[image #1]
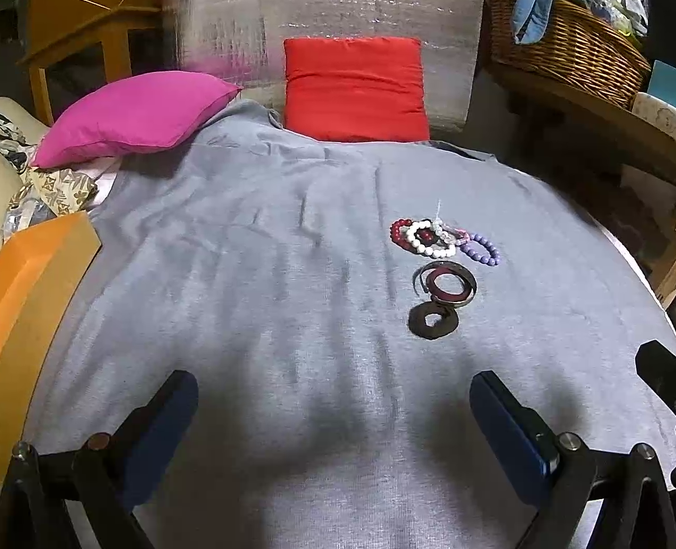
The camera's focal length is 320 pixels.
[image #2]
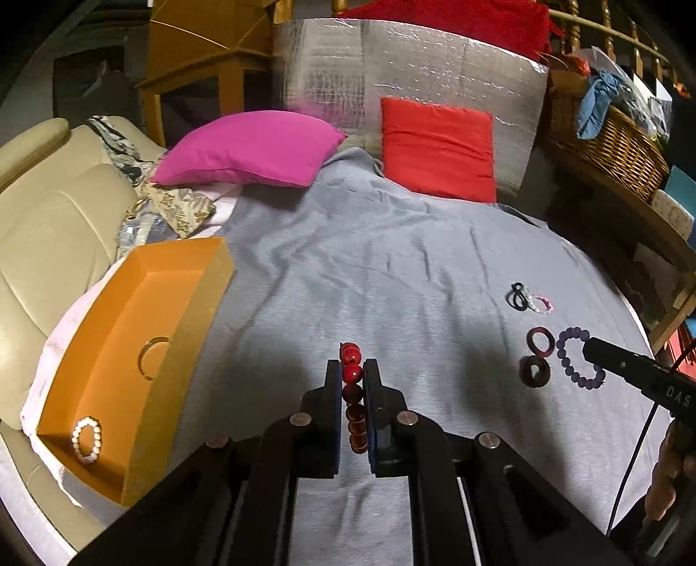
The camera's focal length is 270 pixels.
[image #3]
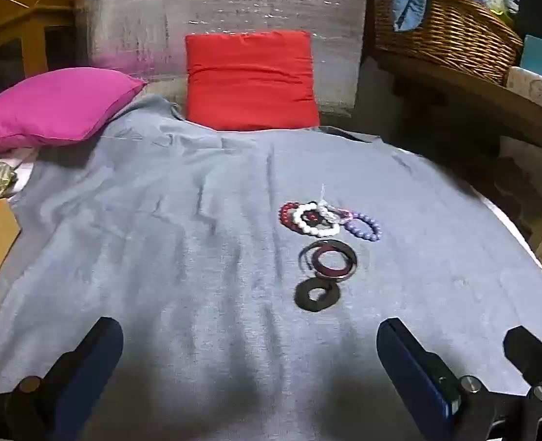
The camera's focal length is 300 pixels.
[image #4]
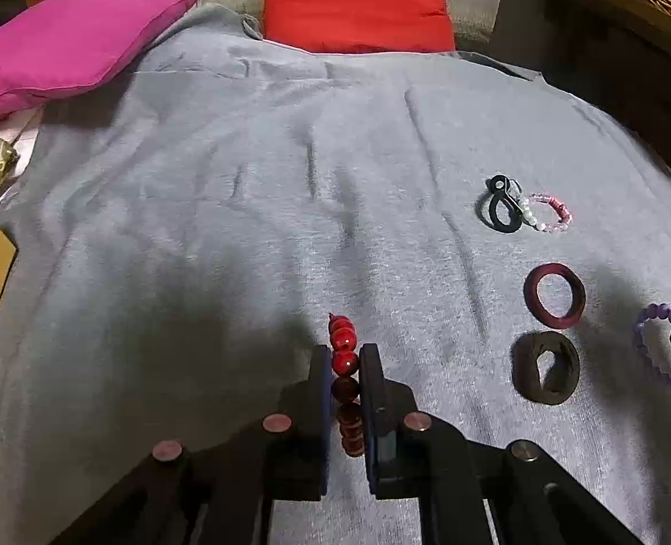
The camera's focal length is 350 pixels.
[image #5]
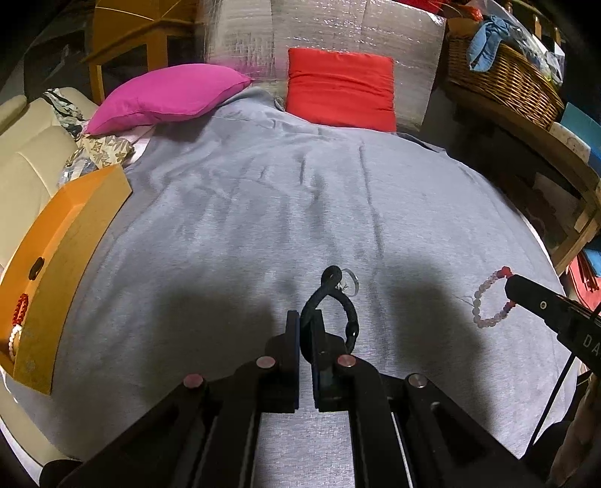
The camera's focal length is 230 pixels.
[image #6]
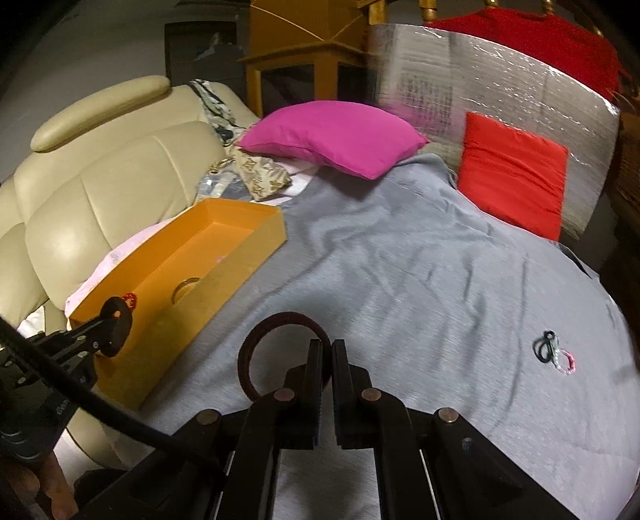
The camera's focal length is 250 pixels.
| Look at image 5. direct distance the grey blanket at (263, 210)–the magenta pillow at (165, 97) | 14.3 inches |
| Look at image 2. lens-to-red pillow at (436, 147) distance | 28.7 inches |
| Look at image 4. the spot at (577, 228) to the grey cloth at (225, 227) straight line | 11.7 inches |
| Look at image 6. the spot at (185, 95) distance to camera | 25.6 inches |
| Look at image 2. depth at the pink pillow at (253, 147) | 16.9 inches |
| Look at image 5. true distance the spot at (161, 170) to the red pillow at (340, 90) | 25.2 inches |
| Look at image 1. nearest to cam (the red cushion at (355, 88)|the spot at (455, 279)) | the spot at (455, 279) |
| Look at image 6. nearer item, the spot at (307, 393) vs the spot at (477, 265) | the spot at (307, 393) |
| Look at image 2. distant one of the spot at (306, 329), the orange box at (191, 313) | the spot at (306, 329) |
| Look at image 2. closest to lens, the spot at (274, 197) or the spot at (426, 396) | the spot at (426, 396) |
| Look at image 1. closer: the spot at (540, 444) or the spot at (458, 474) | the spot at (540, 444) |
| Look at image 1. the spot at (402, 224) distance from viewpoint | 16.5 inches |
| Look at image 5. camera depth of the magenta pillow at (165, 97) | 13.2 inches |
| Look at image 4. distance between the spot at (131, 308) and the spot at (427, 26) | 28.1 inches |
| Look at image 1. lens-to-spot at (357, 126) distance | 30.3 inches |
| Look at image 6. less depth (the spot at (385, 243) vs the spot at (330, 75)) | the spot at (385, 243) |
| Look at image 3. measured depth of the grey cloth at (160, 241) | 14.2 inches |
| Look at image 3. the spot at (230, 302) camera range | 11.5 inches |
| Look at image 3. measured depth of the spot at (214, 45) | 32.7 inches |
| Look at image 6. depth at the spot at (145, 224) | 19.5 inches |
